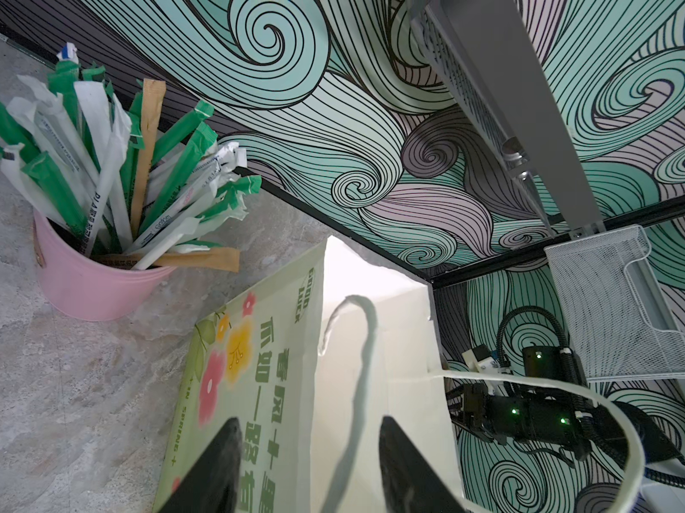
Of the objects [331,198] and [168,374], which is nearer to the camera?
[168,374]

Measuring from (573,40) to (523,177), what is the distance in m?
0.176

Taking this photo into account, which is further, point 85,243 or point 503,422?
point 503,422

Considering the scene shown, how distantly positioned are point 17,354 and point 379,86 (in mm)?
514

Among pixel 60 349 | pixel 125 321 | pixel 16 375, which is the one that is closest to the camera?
pixel 16 375

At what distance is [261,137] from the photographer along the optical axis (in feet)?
1.569

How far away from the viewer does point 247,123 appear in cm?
45.4

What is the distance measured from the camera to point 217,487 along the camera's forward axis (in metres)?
0.063

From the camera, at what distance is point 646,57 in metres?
0.417

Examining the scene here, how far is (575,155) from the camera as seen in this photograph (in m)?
0.344

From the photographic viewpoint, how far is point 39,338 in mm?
242

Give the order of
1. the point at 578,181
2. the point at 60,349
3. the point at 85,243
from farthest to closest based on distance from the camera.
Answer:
the point at 578,181 → the point at 60,349 → the point at 85,243

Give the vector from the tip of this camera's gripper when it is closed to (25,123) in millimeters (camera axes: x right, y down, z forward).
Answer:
(-152, -116, 37)

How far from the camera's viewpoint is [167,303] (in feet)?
1.108

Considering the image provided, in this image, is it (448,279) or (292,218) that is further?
(448,279)

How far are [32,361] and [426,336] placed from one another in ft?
1.160

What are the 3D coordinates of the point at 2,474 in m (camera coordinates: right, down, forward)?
(-0.279, 0.168, 0.202)

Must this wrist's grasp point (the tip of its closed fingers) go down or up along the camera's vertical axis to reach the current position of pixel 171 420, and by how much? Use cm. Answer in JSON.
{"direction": "down", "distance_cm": 12.1}

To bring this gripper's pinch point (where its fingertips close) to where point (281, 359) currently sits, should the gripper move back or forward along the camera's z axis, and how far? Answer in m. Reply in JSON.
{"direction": "forward", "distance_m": 0.083}

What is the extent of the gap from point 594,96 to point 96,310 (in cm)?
67.5

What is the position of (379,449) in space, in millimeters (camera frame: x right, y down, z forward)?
(11, 59, 94)

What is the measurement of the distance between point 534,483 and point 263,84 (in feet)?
3.006

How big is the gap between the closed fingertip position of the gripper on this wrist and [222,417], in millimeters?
164

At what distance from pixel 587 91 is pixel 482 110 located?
0.278 metres

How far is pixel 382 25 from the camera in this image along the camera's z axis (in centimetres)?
37.5

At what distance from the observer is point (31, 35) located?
1.048 ft

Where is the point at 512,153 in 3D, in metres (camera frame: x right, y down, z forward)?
(0.177, -0.102, 0.330)
